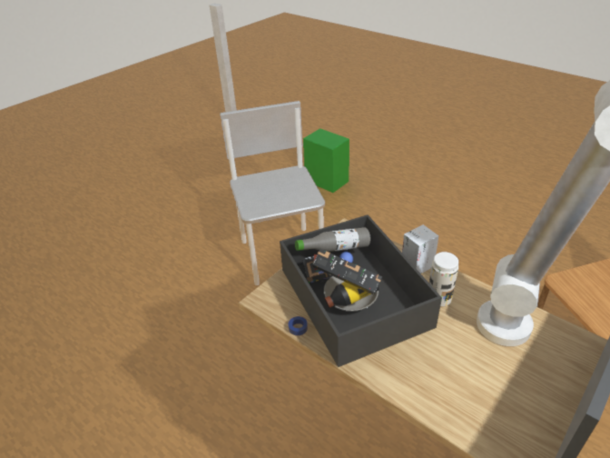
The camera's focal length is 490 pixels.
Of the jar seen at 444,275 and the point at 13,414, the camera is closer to the jar seen at 444,275.
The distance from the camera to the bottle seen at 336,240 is one hundred forty-six centimetres.
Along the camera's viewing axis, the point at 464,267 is two hundred seventy-eight centimetres out.
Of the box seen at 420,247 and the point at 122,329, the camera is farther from the point at 122,329.
